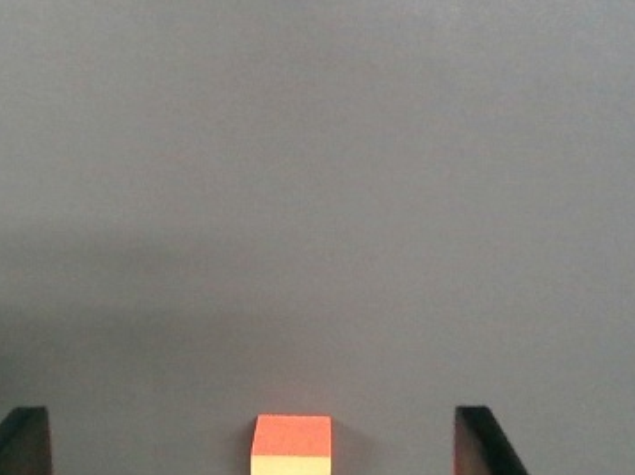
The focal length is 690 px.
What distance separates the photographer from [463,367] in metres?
0.570

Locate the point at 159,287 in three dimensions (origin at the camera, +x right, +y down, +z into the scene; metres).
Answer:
(-0.128, 0.040, 0.555)

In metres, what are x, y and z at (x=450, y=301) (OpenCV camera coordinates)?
(0.105, 0.050, 0.556)

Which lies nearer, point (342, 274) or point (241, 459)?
point (342, 274)

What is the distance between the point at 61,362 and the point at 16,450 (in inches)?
18.44

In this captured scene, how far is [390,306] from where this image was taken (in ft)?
1.829

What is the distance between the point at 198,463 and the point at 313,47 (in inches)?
14.09

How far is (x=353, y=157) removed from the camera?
1.733 ft

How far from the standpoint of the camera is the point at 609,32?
1.657ft

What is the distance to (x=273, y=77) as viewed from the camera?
1.685ft

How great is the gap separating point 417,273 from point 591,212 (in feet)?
0.462

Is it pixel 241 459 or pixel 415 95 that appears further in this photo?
pixel 241 459

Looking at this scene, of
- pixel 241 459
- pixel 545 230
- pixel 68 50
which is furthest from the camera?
pixel 241 459

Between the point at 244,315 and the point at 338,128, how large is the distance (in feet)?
0.551

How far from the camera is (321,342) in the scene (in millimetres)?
565

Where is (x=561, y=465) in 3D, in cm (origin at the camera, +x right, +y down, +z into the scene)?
(20.0, 18.7, 59.0)

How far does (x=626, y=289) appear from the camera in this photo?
553mm

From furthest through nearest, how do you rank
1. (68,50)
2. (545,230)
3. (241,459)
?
(241,459)
(545,230)
(68,50)

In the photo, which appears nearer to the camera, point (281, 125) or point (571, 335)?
point (281, 125)

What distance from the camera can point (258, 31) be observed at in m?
0.505

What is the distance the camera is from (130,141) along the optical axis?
0.526 metres

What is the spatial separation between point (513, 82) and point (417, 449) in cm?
30.6

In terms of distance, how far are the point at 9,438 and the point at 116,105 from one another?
1.381 ft
